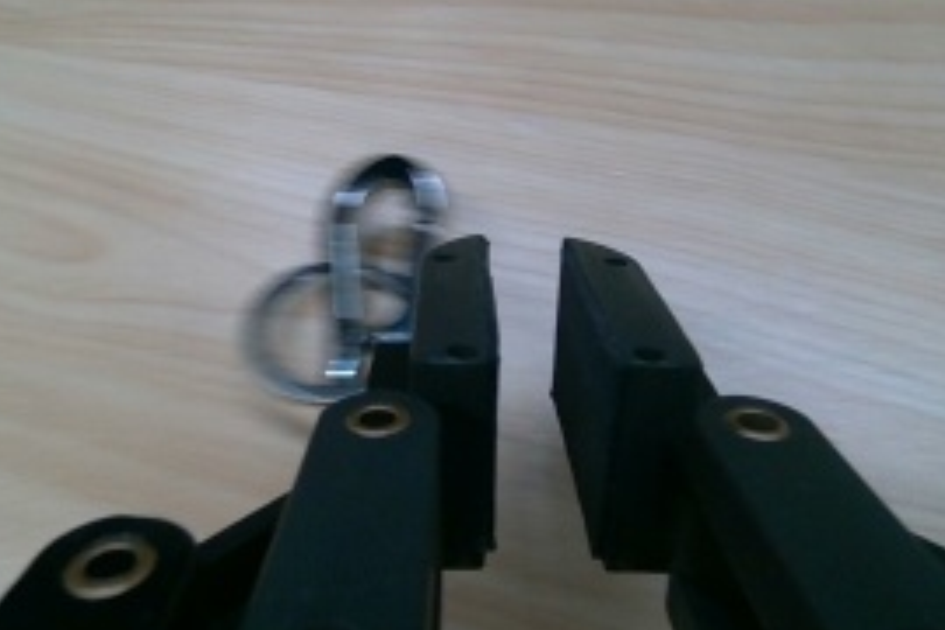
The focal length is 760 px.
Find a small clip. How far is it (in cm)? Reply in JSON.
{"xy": [393, 173], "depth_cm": 14.9}
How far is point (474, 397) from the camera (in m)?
0.075
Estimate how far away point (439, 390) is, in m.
0.075
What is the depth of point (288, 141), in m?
0.157
